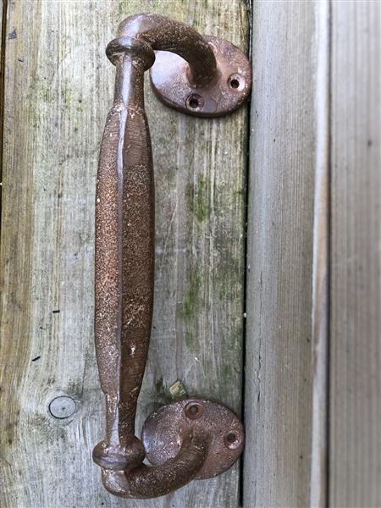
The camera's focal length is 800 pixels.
I want the one farther from the camera, the brown coated iron at (130,258) or the oval mounting plate at (183,424).
(a) the brown coated iron
(b) the oval mounting plate

b

How far is the upper mounting plate at (210,94) from where the picture was taken?
(a) 31.5 in
(b) 16.8 in

b

From where this photo was taken, how far away is the point at (18,224)?
(a) 7.5 in
(b) 16.7 in
(c) 5.0 in
(d) 11.2 in

b

Next, the distance between the point at (18,224) and the oval mounting plate at (183,424).
(a) 5.4 in
(b) 10.0 in
(c) 18.7 in
(d) 35.0 in

a

